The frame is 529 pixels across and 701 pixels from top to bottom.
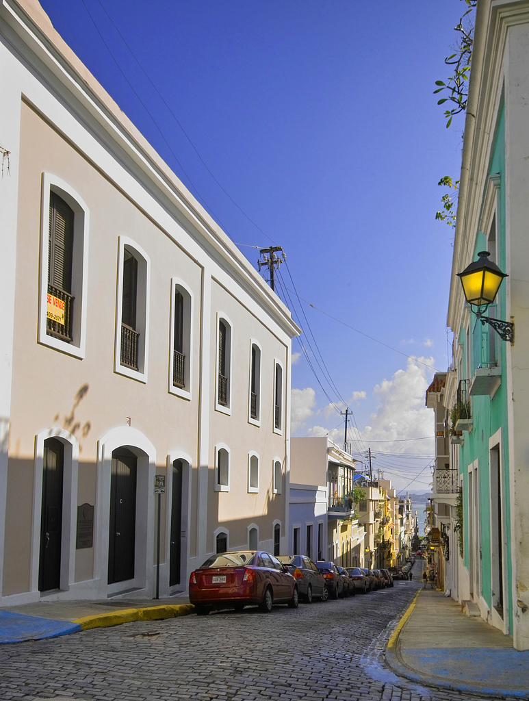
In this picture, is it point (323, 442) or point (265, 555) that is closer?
point (265, 555)

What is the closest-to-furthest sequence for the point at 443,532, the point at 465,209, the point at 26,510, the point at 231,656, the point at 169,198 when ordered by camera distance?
the point at 231,656 → the point at 26,510 → the point at 465,209 → the point at 169,198 → the point at 443,532

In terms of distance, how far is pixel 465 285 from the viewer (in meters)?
8.54

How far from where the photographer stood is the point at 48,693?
597 cm

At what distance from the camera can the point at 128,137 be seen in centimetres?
1495

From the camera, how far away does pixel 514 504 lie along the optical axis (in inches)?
321

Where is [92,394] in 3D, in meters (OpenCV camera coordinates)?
(-3.22, 0.82, 13.49)

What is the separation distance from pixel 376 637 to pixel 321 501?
26.6 metres

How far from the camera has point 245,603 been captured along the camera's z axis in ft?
46.2

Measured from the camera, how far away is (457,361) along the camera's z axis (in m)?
24.7

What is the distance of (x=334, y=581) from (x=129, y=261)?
44.4 ft

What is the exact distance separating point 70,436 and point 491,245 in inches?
307

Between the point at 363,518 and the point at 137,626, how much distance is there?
187 feet

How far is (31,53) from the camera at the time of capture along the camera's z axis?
1173 centimetres

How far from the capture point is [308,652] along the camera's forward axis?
8781mm

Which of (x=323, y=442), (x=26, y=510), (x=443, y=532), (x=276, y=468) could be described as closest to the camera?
(x=26, y=510)

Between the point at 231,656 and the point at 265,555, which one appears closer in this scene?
the point at 231,656

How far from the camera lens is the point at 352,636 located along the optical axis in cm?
1130

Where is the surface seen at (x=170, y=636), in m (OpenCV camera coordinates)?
(-1.24, 3.80, 9.57)

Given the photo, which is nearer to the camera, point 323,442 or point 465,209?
point 465,209

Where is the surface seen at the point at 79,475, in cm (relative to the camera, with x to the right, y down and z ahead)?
(-330, 222, 1286)

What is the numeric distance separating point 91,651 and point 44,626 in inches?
59.8

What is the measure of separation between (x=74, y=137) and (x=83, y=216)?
55.6 inches
